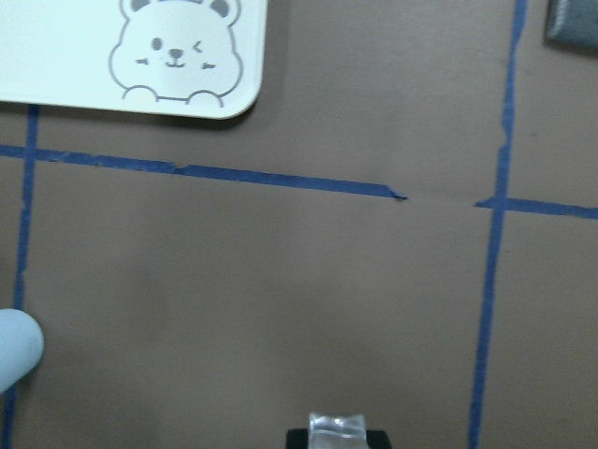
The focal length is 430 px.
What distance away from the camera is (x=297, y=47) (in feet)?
1.170

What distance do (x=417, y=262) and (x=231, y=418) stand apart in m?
0.204

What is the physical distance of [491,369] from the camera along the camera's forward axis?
1.157 feet

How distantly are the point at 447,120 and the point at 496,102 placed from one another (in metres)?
0.042

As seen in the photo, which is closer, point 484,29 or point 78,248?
point 484,29

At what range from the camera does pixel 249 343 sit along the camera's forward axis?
364 millimetres

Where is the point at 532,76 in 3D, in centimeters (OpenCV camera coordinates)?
(18.6, -11.8, 34.6)

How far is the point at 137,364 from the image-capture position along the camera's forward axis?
0.370 meters

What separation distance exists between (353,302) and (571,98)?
0.786 feet

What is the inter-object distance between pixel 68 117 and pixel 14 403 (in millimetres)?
255

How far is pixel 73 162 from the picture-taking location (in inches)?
14.56

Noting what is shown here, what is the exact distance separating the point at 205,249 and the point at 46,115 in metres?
0.179

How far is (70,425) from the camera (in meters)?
0.374

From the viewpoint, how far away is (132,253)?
0.368 metres

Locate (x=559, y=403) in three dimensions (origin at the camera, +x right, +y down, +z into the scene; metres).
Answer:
(0.211, 0.147, 0.350)

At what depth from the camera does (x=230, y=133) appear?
36.1 cm

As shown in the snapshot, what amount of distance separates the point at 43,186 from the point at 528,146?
407 millimetres

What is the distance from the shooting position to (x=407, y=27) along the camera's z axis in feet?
1.152

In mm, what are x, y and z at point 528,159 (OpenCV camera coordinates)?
(184, -51, 347)
